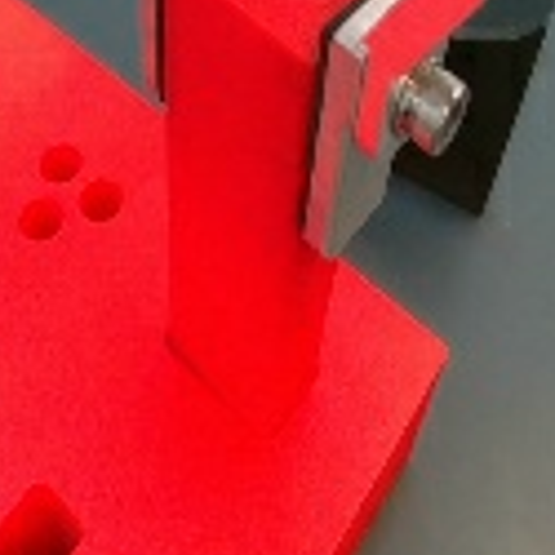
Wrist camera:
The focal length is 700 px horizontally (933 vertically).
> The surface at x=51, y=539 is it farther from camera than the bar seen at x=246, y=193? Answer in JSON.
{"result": true}
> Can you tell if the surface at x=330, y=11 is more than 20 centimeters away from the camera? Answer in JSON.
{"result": false}
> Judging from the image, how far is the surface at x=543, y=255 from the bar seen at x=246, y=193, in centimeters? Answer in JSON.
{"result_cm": 19.2}
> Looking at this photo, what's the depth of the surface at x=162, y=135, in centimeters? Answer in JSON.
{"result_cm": 24.2}
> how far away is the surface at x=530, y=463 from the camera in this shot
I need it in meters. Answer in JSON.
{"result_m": 0.247}
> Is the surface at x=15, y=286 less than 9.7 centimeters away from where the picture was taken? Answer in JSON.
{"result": false}
